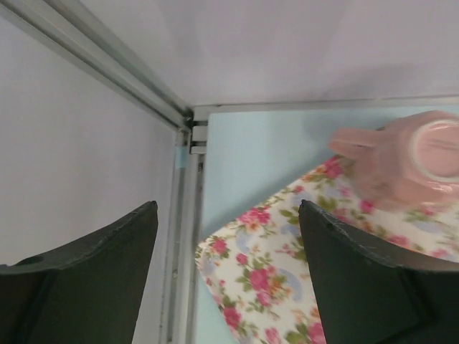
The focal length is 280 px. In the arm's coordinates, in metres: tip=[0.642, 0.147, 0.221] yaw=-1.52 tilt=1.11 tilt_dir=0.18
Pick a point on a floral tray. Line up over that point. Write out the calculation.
Floral tray: at (252, 264)
Spot straight below the gripper: (272, 221)
Gap right in the picture ≈ -0.025 m
Gap up in the picture ≈ -0.050 m
Picture right, in the arm's axes = (cos(yaw), sin(yaw)) = (cos(-1.52), sin(-1.52)) = (0.051, -0.999)
Picture up, in the arm's axes = (-sin(yaw), cos(yaw)) = (0.999, 0.051)
Move = gap right × picture right + gap up × picture up = -0.025 × (0.051, -0.999) + (-0.050) × (0.999, 0.051) = (-0.051, 0.022) m
Goal = tip + move = (0.642, 0.147) + (-0.051, 0.022) = (0.591, 0.169) m
Length of the move = √((-0.051)² + 0.022²) = 0.056 m
Lined up before the move (within 0.02 m)? 0.056 ≥ 0.02, so no
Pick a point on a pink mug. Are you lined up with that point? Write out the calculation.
Pink mug: at (407, 161)
Spot straight below the gripper: (272, 221)
Gap right in the picture ≈ 0.114 m
Gap up in the picture ≈ 0.036 m
Picture right, in the arm's axes = (cos(yaw), sin(yaw)) = (cos(-1.52), sin(-1.52)) = (0.051, -0.999)
Picture up, in the arm's axes = (-sin(yaw), cos(yaw)) = (0.999, 0.051)
Move = gap right × picture right + gap up × picture up = 0.114 × (0.051, -0.999) + 0.036 × (0.999, 0.051) = (0.042, -0.112) m
Goal = tip + move = (0.642, 0.147) + (0.042, -0.112) = (0.684, 0.035) m
Length of the move = √(0.042² + (-0.112)²) = 0.120 m
Lined up (within 0.02 m)? 0.120 ≥ 0.02, so no
